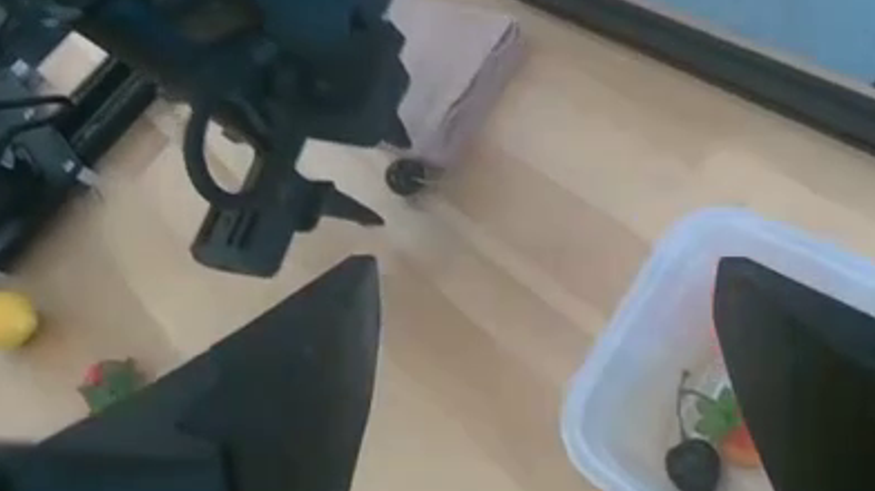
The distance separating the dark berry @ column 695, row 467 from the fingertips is 0.25 m.
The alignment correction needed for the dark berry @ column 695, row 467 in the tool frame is 0.08 m right and 0.18 m down.
